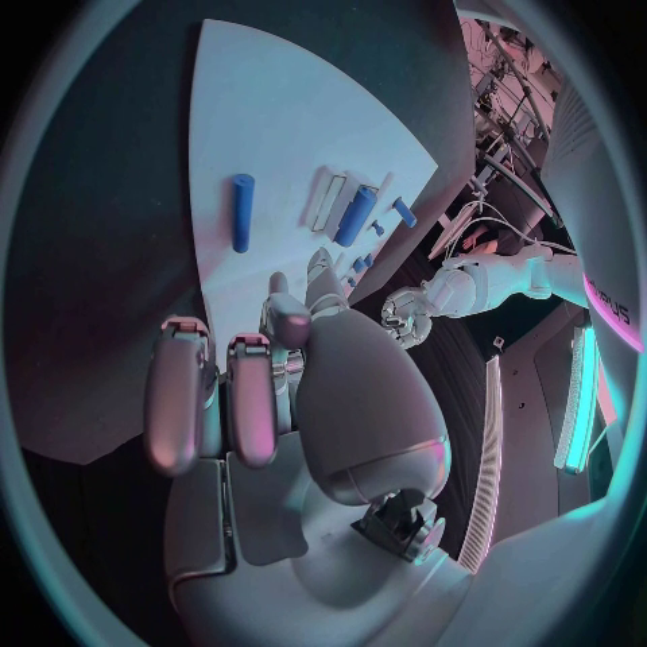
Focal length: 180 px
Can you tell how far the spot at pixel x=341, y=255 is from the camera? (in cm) 29.7 centimetres.
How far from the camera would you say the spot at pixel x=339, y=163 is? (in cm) 14.7 centimetres.
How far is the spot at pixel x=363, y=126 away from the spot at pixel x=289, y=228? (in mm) 110 millimetres.
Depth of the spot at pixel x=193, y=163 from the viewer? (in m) 0.075 metres.
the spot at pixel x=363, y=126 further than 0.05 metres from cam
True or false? True.
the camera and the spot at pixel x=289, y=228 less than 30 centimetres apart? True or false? True.
